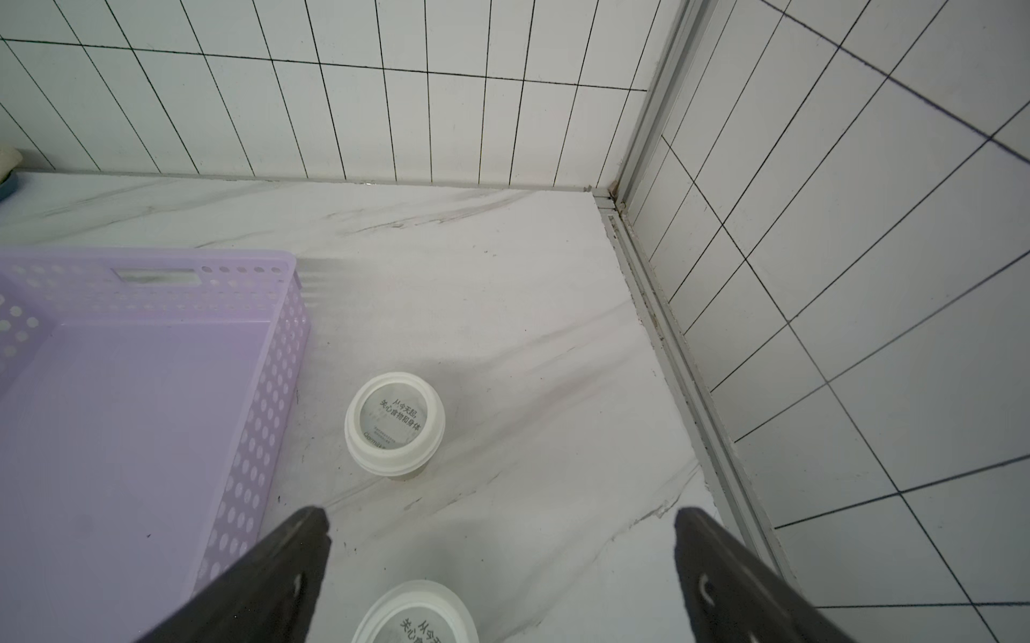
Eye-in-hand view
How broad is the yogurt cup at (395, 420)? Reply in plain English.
Probably around 69 millimeters.
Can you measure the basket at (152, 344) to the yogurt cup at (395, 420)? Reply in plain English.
Somewhere around 275 millimeters.
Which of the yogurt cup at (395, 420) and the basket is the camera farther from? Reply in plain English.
The basket.
